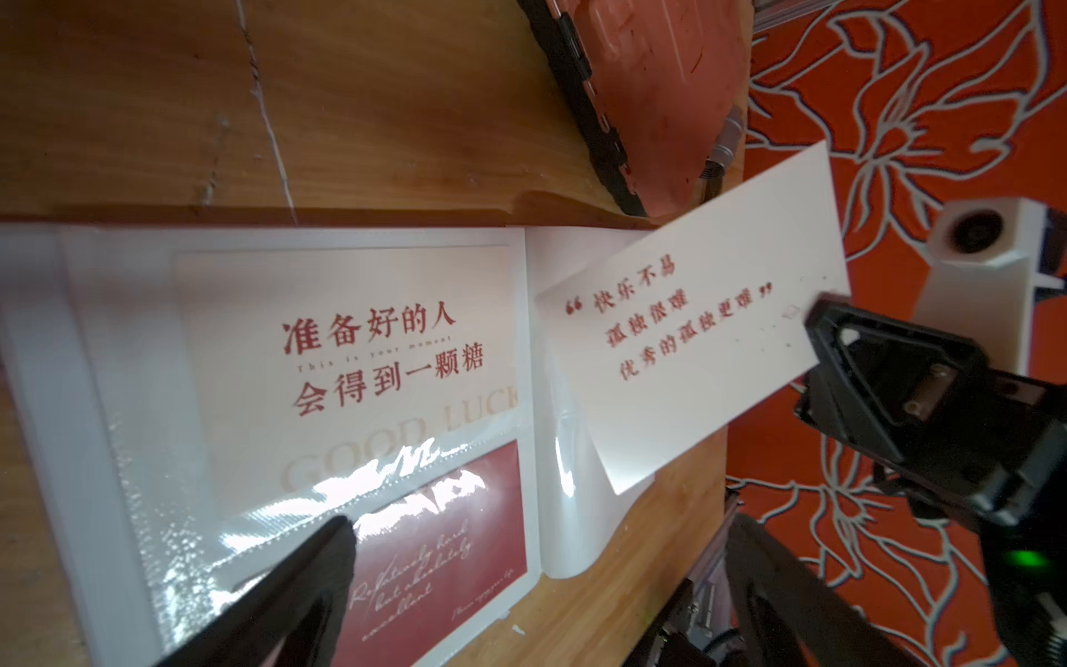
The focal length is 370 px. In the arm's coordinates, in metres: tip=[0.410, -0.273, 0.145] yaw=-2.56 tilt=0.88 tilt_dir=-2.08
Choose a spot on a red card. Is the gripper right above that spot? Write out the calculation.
Red card: pixel (442, 545)
Going straight down, the gripper lands at: (360, 423)
Error right in the image ≈ 0.041 m
Error up in the image ≈ -0.077 m
Image right, in the arm's axes = (cos(yaw), sin(yaw)) = (cos(-2.56), sin(-2.56)) = (-0.836, -0.549)
Image up, in the arm's axes = (-sin(yaw), cos(yaw)) = (0.549, -0.836)
Move = error right × image right + error up × image up = 0.041 × (-0.836, -0.549) + (-0.077) × (0.549, -0.836) = (-0.077, 0.042) m
Target = tip + move = (0.410, -0.273) + (-0.077, 0.042) = (0.333, -0.231) m
Length of the move = √((-0.077)² + 0.042²) = 0.088 m
Lined up (within 0.02 m)? 0.088 ≥ 0.02, so no
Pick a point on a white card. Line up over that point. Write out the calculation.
White card: pixel (676, 325)
Going straight down, the gripper lands at: (360, 423)
Error right in the image ≈ 0.103 m
Error up in the image ≈ 0.041 m
Image right, in the arm's axes = (cos(yaw), sin(yaw)) = (cos(-2.56), sin(-2.56)) = (-0.836, -0.549)
Image up, in the arm's axes = (-sin(yaw), cos(yaw)) = (0.549, -0.836)
Move = error right × image right + error up × image up = 0.103 × (-0.836, -0.549) + 0.041 × (0.549, -0.836) = (-0.064, -0.091) m
Target = tip + move = (0.410, -0.273) + (-0.064, -0.091) = (0.346, -0.364) m
Length of the move = √((-0.064)² + (-0.091)²) = 0.111 m
Lined up already (within 0.02 m)? 0.111 ≥ 0.02, so no
